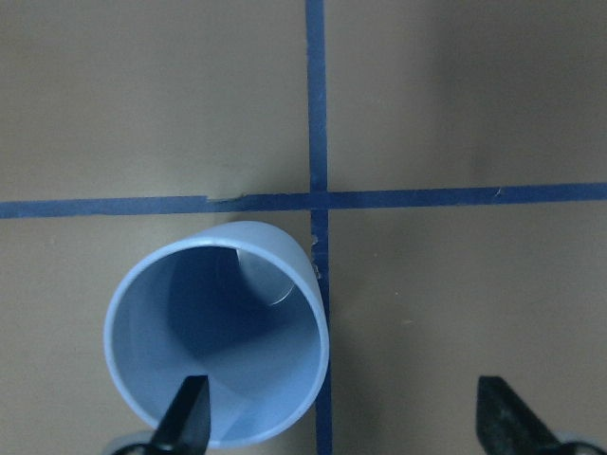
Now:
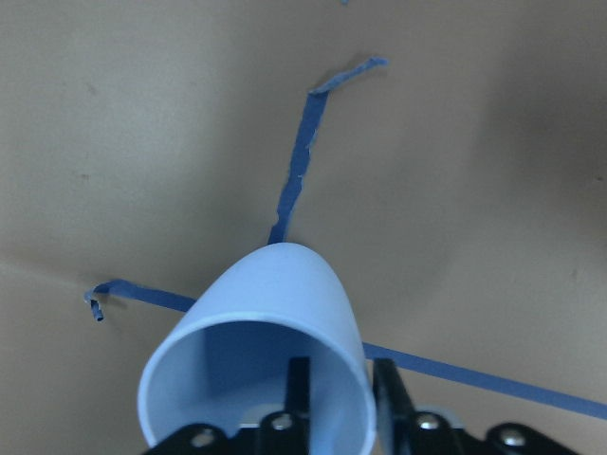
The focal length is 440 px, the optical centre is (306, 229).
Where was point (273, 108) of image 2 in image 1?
out of view
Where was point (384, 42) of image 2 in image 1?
out of view
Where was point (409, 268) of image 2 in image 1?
out of view
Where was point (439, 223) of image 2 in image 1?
out of view
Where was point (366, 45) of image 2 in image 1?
out of view
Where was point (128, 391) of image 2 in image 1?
out of view
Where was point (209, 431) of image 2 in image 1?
on the gripper
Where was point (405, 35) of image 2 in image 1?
out of view
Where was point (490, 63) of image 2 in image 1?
out of view
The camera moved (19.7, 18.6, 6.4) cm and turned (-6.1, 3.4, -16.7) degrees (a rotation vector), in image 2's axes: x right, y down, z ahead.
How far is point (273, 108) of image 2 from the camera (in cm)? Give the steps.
Same point in image 1: out of view, so can't triangulate
Depth by eye: about 22.1 cm
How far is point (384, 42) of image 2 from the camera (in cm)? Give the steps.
Same point in image 1: out of view, so can't triangulate
Depth by eye: about 21.1 cm
